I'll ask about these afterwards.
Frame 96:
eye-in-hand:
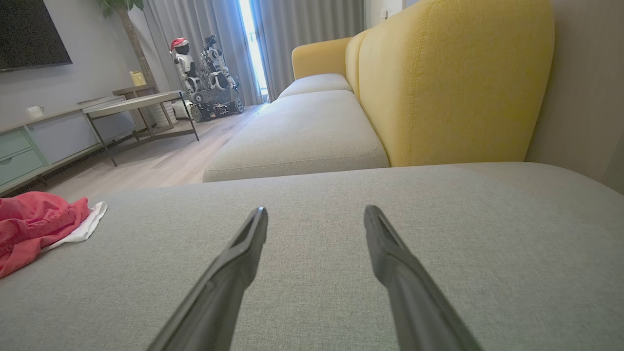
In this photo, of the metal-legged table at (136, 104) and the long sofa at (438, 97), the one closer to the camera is the long sofa.
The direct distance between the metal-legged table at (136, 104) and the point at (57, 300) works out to 208 centimeters.
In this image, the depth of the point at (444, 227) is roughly 29 centimeters.
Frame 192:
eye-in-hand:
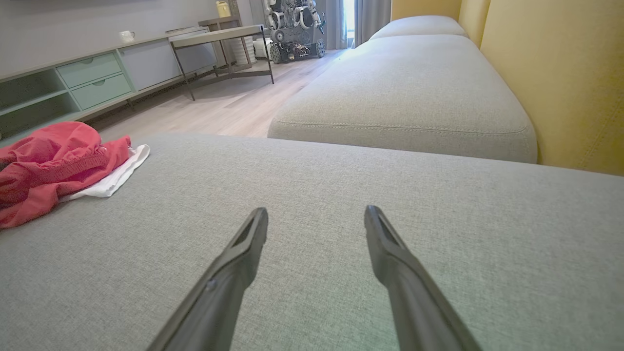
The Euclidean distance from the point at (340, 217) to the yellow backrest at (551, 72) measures 53 centimeters.
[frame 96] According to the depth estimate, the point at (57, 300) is 28 centimeters from the camera.
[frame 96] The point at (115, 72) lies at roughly 267 centimeters from the camera.
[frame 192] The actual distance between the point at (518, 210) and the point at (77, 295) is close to 37 centimeters.
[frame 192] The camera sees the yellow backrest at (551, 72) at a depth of 42 centimeters.
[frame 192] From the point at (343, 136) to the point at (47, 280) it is 47 centimeters.
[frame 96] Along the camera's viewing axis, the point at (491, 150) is 56 centimeters out.
